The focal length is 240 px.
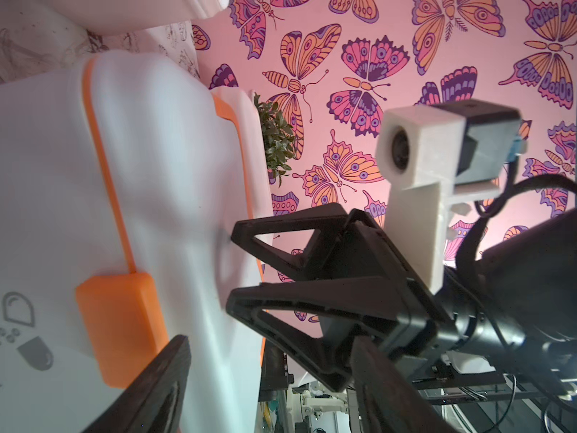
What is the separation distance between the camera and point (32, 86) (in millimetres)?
84

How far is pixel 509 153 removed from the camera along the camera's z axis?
117mm

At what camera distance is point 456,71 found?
634 mm

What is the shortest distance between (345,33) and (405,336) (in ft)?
2.30

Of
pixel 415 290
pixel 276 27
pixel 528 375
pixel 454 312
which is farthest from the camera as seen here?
pixel 276 27

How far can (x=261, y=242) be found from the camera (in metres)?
0.17

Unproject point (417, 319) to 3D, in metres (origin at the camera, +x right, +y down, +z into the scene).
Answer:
(0.060, 0.045, 0.119)

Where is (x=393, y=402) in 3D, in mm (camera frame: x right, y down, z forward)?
(28, 47, 68)

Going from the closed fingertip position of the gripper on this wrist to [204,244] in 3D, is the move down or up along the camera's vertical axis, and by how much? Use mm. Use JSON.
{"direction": "up", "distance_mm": 36}

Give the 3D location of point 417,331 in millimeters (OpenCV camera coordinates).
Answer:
(61, 51, 121)

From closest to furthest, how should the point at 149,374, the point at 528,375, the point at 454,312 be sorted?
1. the point at 149,374
2. the point at 454,312
3. the point at 528,375

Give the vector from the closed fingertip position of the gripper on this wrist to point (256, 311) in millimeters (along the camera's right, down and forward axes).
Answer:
(-10, -4, 26)

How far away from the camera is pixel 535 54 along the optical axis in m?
0.63

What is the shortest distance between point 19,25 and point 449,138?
308 mm

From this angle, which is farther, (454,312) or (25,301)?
(454,312)

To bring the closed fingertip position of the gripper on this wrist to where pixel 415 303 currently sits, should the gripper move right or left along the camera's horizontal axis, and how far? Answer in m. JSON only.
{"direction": "right", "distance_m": 0.069}

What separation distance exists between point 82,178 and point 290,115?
0.62 metres

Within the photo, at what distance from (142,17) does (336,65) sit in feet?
1.66

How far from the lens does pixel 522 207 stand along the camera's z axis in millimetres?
700

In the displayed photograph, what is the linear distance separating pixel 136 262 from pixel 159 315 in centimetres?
2.4

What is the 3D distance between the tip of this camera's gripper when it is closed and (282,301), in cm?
2.8

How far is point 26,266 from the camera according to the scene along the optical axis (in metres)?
0.10

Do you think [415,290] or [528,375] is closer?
[415,290]

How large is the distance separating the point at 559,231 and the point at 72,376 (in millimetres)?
261

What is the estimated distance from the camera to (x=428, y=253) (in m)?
0.14

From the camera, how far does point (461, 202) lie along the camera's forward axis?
4.85 inches

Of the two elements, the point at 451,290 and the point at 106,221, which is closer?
the point at 106,221
